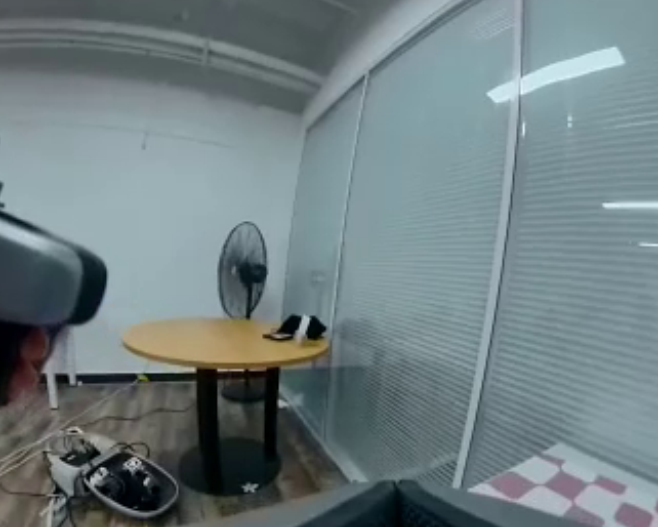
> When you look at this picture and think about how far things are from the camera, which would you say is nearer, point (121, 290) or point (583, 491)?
Point (583, 491)
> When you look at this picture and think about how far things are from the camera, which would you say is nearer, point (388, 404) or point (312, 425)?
Point (388, 404)
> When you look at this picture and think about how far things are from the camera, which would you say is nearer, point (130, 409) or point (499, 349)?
Point (499, 349)
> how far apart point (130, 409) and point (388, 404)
196.1 cm
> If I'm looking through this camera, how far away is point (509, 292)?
75.4 cm
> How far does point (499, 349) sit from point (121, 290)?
283.6 cm
